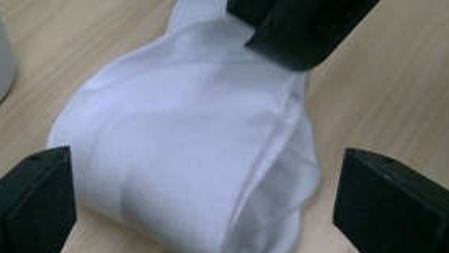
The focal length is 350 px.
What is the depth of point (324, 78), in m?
0.194
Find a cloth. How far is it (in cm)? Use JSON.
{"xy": [182, 124], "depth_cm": 13.1}
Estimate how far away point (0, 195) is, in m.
0.072
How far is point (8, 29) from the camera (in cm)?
19.3
